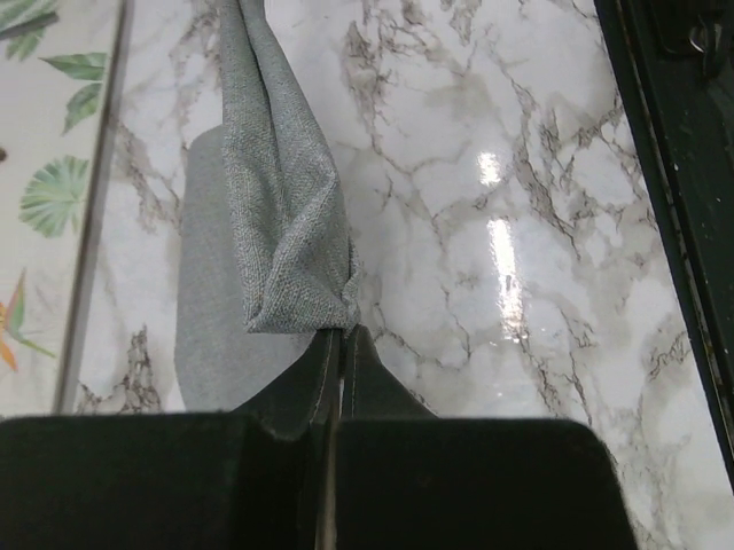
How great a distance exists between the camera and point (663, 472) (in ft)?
0.91

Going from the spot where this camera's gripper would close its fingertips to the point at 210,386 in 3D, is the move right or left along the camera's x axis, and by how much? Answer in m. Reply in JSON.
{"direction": "left", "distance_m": 0.090}

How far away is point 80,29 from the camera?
1.320 ft

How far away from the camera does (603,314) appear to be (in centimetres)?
30.6

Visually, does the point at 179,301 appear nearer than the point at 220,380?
No

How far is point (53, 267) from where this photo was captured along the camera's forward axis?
0.34m

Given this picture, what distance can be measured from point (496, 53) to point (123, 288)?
35.2cm

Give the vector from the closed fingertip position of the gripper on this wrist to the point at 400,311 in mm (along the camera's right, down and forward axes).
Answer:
(28, 3, 165)

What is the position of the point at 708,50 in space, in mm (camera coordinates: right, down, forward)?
(266, -181, 350)

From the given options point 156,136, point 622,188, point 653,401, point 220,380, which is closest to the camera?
point 220,380

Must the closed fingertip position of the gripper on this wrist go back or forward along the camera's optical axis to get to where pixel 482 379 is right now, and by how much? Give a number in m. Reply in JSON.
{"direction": "forward", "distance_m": 0.149}

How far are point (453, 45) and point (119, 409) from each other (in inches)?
15.13

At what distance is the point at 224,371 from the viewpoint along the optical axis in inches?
10.53

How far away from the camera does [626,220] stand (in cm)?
32.4

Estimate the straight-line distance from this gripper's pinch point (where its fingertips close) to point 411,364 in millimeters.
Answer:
162

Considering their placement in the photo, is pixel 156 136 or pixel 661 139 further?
pixel 156 136

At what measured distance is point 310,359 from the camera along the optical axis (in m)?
0.11

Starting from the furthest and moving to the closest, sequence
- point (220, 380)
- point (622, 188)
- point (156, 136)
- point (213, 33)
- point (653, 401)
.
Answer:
point (213, 33), point (156, 136), point (622, 188), point (653, 401), point (220, 380)

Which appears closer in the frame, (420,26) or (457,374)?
(457,374)

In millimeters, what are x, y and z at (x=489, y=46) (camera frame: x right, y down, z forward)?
(100, -197, 375)

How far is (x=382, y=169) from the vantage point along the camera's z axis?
0.35m

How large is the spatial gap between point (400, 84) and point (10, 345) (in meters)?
0.36

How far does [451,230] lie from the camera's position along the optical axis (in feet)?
1.08

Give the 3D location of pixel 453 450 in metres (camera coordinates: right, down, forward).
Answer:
(0.006, 0.012, 0.032)

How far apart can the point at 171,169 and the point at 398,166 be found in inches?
7.18

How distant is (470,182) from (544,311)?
0.11 meters

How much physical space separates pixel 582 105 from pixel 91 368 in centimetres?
42.0
